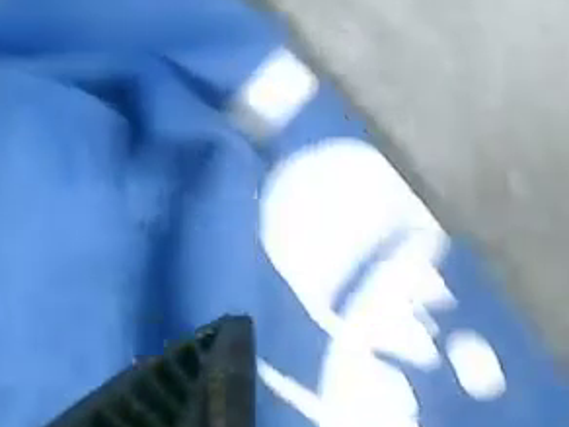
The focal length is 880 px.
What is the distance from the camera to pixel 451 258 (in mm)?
203

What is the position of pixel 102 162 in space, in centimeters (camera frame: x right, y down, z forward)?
(-3.8, -1.1, 18.4)

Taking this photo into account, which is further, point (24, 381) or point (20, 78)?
point (24, 381)

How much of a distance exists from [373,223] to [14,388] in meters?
0.089

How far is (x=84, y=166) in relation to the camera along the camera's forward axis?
184 mm

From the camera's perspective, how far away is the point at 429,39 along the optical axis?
0.189m

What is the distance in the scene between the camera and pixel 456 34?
18.9 centimetres

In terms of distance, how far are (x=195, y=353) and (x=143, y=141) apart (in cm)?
7.6

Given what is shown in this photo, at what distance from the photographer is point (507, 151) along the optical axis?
7.76 inches

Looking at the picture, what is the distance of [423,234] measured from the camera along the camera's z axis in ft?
0.660

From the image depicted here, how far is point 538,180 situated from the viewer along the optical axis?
20.0 centimetres

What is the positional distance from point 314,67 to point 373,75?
0.013 meters

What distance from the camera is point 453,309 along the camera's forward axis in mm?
206

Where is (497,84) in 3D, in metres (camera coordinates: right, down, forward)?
(0.047, -0.028, 0.193)

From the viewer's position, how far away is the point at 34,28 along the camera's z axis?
0.595 ft

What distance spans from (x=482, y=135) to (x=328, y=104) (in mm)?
36

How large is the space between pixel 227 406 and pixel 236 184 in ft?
0.262

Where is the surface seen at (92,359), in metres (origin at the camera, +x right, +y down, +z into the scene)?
(-0.042, 0.032, 0.196)

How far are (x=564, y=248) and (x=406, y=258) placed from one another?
38 mm

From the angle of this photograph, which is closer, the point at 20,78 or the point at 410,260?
the point at 20,78
